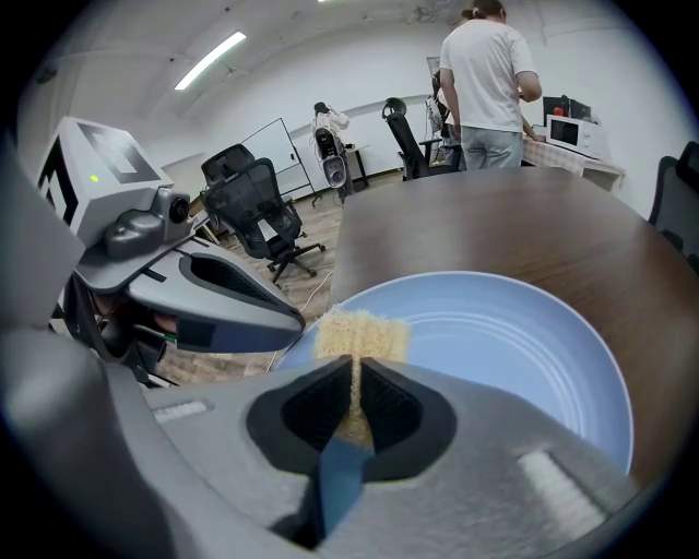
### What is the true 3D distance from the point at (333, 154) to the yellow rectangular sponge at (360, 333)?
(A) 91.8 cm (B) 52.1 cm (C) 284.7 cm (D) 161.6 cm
C

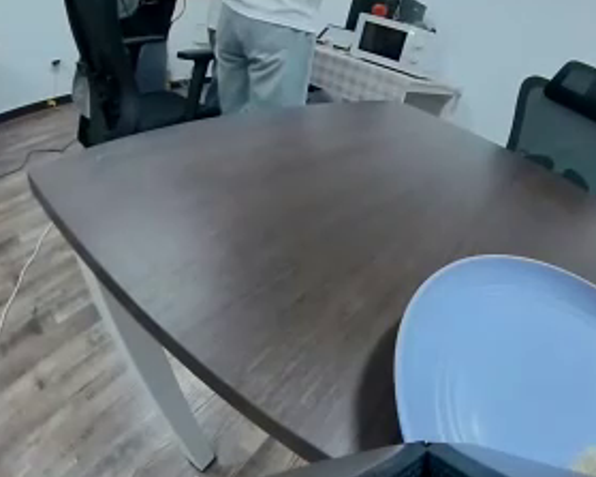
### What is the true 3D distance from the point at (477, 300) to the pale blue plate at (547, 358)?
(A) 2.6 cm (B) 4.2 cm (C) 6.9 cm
C

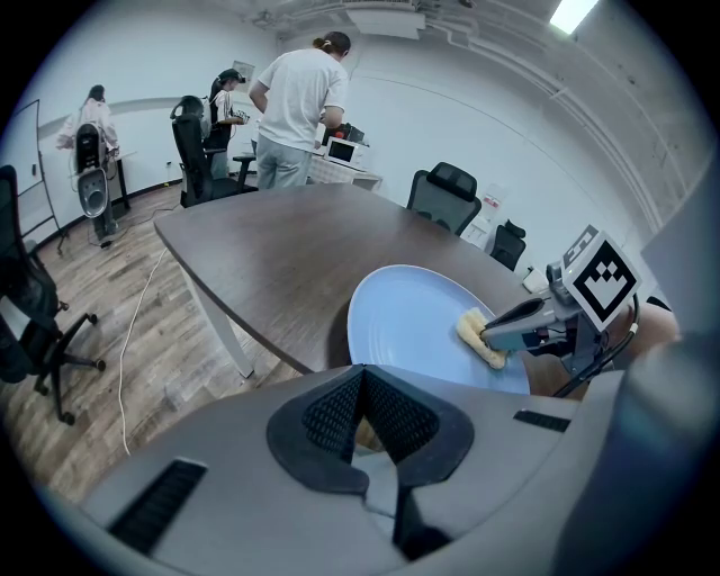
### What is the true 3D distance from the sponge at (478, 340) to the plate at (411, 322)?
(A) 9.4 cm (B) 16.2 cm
A

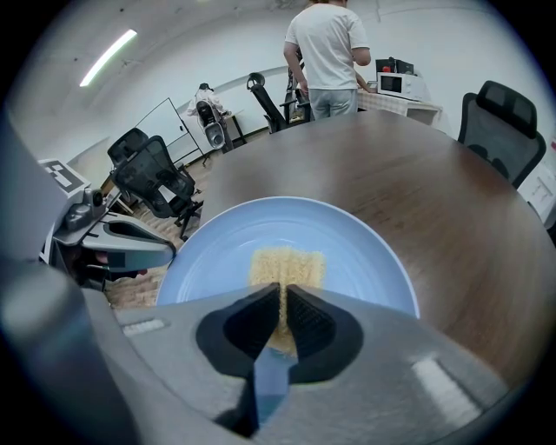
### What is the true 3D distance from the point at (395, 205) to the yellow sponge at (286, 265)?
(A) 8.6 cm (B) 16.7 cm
B

